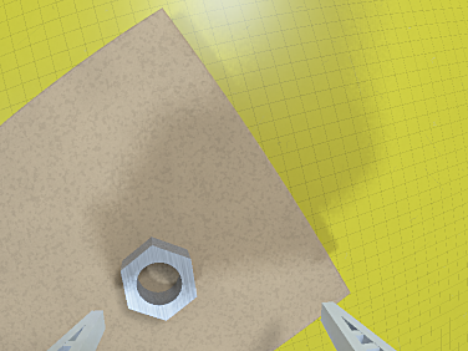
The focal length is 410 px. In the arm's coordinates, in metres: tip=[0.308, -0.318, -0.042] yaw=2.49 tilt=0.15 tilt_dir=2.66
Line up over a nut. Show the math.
Nut: pixel (163, 299)
Going straight down, the gripper lands at: (201, 288)
Error right in the picture: about -0.016 m
Error up in the picture: about 0.001 m
Picture right, in the arm's axes = (cos(yaw), sin(yaw)) = (cos(2.49), sin(2.49)) = (-0.795, 0.606)
Picture up, in the arm's axes = (-sin(yaw), cos(yaw)) = (-0.606, -0.795)
Move = error right * picture right + error up * picture up = -0.016 * (-0.795, 0.606) + 0.001 * (-0.606, -0.795) = (0.012, -0.010) m
Goal = tip + move = (0.308, -0.318) + (0.012, -0.010) = (0.320, -0.328) m
Distance to move = sqrt(0.012^2 + (-0.010)^2) = 0.016 m
Lined up already (within 0.02 m)? 0.016 < 0.02, so yes
